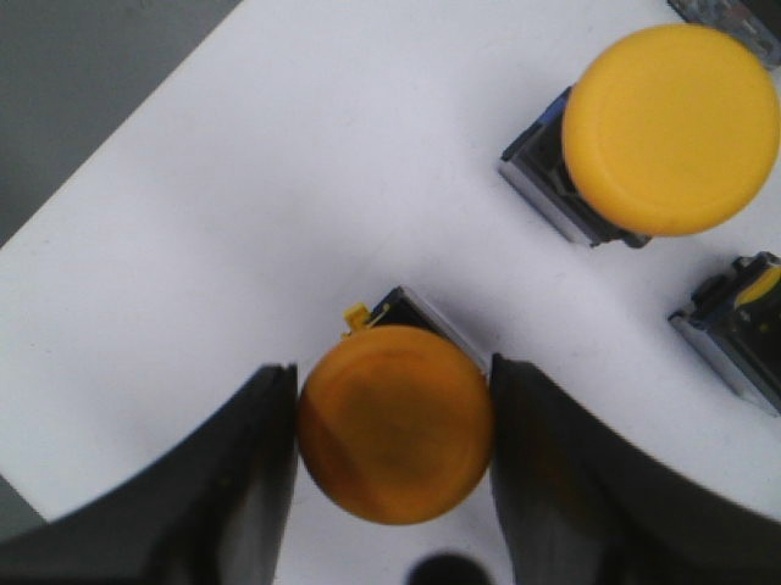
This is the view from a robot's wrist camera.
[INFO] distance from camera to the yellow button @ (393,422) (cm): 11.2
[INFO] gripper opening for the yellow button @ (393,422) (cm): 3.9
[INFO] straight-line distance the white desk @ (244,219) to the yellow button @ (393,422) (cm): 9.9
